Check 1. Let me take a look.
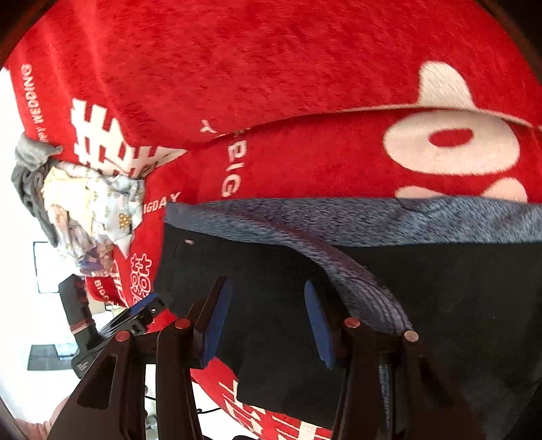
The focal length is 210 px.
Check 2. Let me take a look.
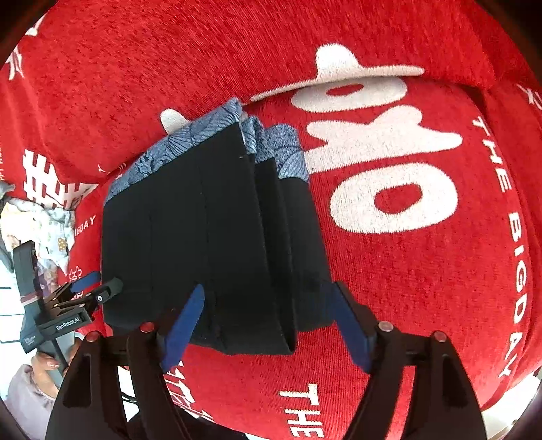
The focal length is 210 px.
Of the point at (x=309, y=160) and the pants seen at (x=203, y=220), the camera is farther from the point at (x=309, y=160).
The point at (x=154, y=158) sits 7.4 in from the camera.
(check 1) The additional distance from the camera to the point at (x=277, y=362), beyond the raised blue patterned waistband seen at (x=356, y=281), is 1.9 in.
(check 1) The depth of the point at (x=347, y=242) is 5.9 in.
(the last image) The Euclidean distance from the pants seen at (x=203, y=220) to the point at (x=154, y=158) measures 4.0 in.
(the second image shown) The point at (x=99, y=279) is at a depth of 9.8 in.
